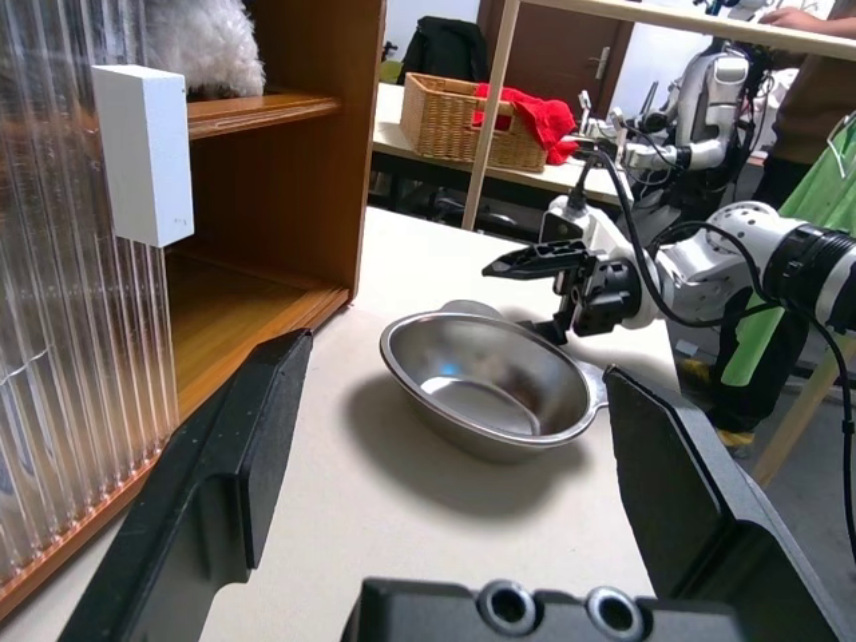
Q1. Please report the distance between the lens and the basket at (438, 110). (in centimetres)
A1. ~126.2 centimetres

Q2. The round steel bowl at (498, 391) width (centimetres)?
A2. ~14.4 centimetres

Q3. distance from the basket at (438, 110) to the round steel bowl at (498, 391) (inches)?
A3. ~40.4 inches

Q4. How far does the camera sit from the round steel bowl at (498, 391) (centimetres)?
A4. ~40.6 centimetres

